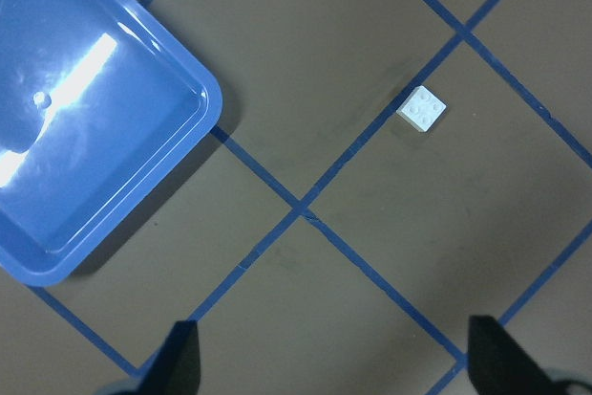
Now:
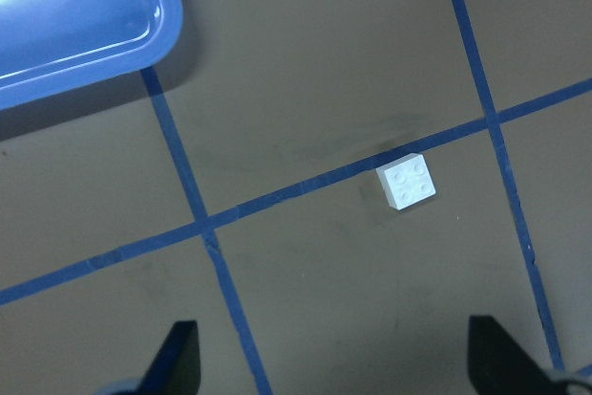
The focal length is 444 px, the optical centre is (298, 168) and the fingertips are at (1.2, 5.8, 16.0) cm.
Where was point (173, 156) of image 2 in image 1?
[256, 173]
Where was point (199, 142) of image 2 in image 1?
[268, 156]
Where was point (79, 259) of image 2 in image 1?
[233, 267]
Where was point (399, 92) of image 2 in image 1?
[384, 50]
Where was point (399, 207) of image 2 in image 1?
[425, 129]
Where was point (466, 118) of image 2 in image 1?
[442, 41]
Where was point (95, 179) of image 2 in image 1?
[217, 212]
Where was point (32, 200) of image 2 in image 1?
[187, 243]
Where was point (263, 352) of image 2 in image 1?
[382, 272]
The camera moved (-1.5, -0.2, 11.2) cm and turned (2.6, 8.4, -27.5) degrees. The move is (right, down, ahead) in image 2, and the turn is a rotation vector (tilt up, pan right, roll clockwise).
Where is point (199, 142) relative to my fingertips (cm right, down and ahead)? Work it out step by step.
Match in image 1: (268, 156)
Lens distortion: small
With the camera's turn undone = (268, 156) rotated by (-2.6, -8.4, 27.5) degrees = (208, 147)
Shift in x = 208 − 199 = 9 px, too small to triangulate
Depth by eye ≈ 31.9 cm
Right of the camera = (x − centre x) × depth ÷ focal length = (199 − 298) × 31.9 ÷ 444 = -7.1 cm
Down from the camera = (y − centre y) × depth ÷ focal length = (142 − 168) × 31.9 ÷ 444 = -1.9 cm
From the fingertips = (right, down, depth) − fingertips = (-7.1, -1.9, 31.9) − (1.2, 5.8, 16.0) = (-8.3, -7.7, 15.9) cm
Between the fingers? no
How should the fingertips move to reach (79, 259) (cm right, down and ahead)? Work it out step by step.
Match in image 1: (233, 267)
Lens distortion: small
With the camera's turn undone = (233, 267) rotated by (-2.6, -8.4, 27.5) degrees = (120, 233)
Shift in x = 120 − 79 = 41 px
Pixels from centre = 120 − 298 = -178 px
Depth = (focal length × move right − pixels from centre × move ahead) ÷ shift = (444 × (-1.5) − (-178) × 11.2) ÷ 41 = (-666 − (-1993.6)) ÷ 41 = 1327.6 ÷ 41 = 32.4 cm
Right of the camera = (x − centre x) × depth ÷ focal length = (79 − 298) × 32.4 ÷ 444 = -16.0 cm
Down from the camera = (y − centre y) × depth ÷ focal length = (259 − 168) × 32.4 ÷ 444 = 6.6 cm
From the fingertips = (right, down, depth) − fingertips = (-16.0, 6.6, 32.4) − (1.2, 5.8, 16.0) = (-17.2, 0.8, 16.4) cm
Between the fingers? no
